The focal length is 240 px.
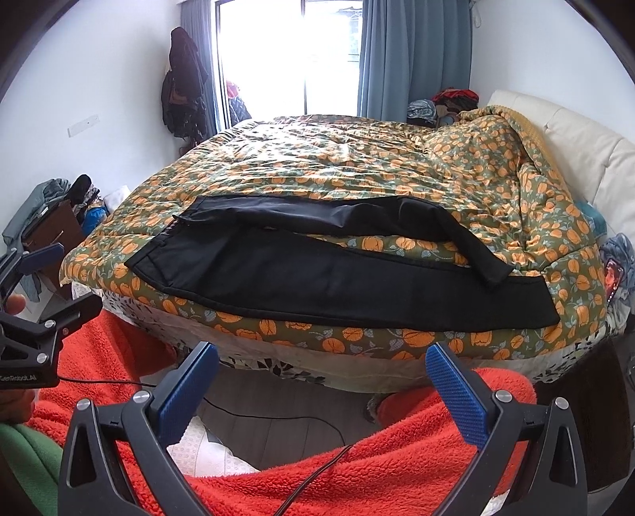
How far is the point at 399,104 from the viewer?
1949 mm

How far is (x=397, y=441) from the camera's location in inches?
8.23

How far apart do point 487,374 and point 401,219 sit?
40.1cm

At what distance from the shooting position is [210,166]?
0.915 m

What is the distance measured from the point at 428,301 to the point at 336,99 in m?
2.777

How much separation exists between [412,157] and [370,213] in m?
0.662

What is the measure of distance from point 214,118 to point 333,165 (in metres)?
2.471

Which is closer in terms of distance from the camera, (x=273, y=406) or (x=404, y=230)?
(x=404, y=230)

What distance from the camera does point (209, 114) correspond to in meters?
2.238

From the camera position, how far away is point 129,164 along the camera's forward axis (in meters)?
1.611

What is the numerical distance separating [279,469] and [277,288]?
29.0 centimetres

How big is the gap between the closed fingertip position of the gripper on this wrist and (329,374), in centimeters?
41.1

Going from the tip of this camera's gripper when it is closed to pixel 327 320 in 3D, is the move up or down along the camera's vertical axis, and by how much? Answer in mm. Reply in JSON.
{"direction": "down", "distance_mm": 39}

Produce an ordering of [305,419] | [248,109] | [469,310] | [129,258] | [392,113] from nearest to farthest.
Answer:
1. [469,310]
2. [129,258]
3. [305,419]
4. [392,113]
5. [248,109]

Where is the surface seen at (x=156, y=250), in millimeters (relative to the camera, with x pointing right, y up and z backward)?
(-387, 53, -477)

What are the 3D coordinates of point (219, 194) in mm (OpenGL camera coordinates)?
(-330, 251, -707)

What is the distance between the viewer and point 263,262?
1.512 ft

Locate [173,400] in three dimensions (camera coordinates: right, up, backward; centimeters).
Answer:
(-5.5, -4.7, -6.9)

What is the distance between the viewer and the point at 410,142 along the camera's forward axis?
1.211 meters

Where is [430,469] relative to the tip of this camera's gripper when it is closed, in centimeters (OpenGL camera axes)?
(9.6, -14.0, -2.0)

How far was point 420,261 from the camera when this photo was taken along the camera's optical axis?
0.474 metres

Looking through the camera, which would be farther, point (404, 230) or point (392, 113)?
point (392, 113)

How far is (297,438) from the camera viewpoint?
631 mm

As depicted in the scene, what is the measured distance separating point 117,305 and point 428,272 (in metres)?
0.780

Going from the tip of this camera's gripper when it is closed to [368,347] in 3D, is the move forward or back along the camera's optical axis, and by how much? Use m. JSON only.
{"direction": "forward", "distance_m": 0.249}

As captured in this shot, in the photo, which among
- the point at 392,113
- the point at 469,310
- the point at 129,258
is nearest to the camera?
the point at 469,310

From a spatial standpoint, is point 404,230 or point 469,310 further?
point 404,230
